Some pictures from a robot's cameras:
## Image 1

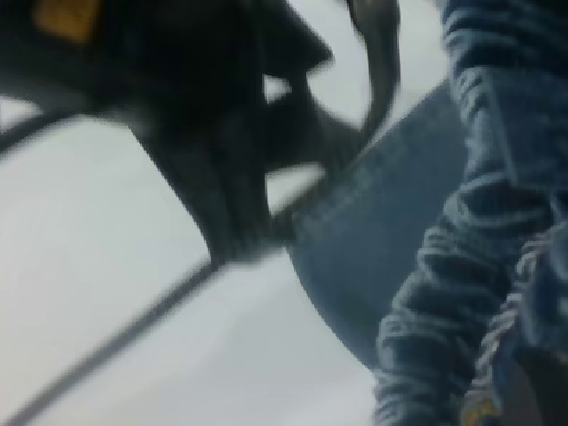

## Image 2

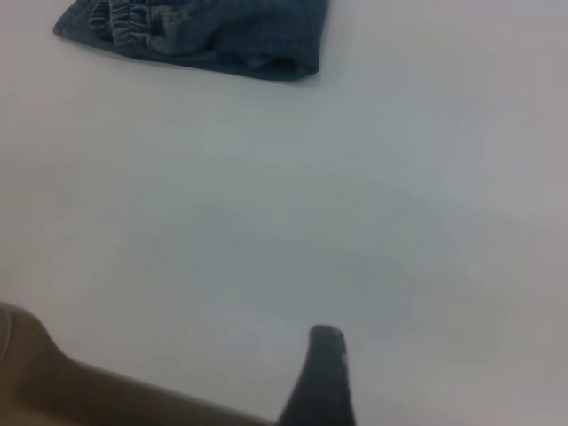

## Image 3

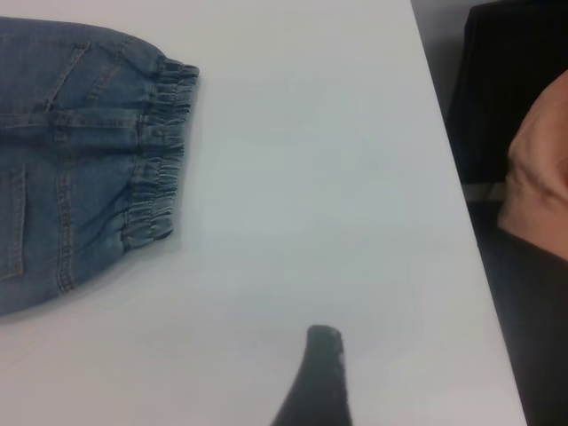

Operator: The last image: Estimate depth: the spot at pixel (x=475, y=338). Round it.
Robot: 40 centimeters
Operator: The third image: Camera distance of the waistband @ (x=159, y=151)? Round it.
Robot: 50 centimeters
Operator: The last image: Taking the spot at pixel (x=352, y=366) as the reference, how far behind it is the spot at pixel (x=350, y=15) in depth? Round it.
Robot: 21 centimeters
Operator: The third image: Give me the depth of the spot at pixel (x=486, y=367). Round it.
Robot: 39 centimeters
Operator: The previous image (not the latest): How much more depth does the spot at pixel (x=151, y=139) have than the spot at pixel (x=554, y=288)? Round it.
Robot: 7 centimeters
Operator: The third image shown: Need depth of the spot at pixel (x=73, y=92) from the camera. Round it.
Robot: 52 centimeters
